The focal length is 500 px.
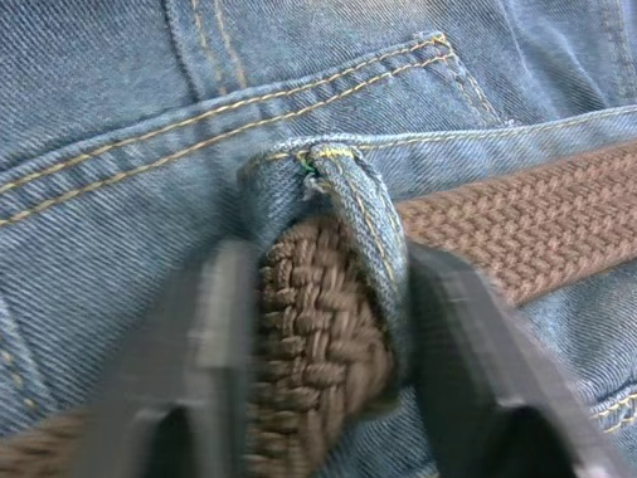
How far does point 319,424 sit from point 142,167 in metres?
0.058

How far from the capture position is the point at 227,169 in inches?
4.16

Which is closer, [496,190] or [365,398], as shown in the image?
[365,398]

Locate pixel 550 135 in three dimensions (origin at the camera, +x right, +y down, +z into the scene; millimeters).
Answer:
(63, -28, 139)

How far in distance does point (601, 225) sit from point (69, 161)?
0.112m

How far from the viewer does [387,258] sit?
0.079m

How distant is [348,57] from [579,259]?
2.86 inches

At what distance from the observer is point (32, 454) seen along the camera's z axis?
6.1 centimetres

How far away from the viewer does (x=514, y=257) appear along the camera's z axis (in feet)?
0.334

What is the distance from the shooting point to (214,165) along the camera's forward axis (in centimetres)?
10.5

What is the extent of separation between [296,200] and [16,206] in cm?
4.9

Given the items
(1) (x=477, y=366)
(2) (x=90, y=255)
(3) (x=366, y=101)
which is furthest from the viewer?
(3) (x=366, y=101)

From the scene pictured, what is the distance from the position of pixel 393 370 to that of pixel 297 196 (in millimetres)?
32

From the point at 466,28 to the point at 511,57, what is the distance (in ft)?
0.055

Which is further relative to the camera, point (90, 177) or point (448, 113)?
point (448, 113)

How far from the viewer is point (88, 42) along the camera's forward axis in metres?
0.101

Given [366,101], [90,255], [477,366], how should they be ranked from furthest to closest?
[366,101]
[90,255]
[477,366]

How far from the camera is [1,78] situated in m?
0.091

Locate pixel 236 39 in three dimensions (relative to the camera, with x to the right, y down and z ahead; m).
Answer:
(-0.019, -0.047, 0.116)

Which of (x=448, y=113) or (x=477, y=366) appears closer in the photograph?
(x=477, y=366)

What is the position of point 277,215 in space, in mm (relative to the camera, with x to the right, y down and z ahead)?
(-7, -4, 84)

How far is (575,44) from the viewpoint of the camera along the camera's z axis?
0.171m

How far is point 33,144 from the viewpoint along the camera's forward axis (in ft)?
0.298
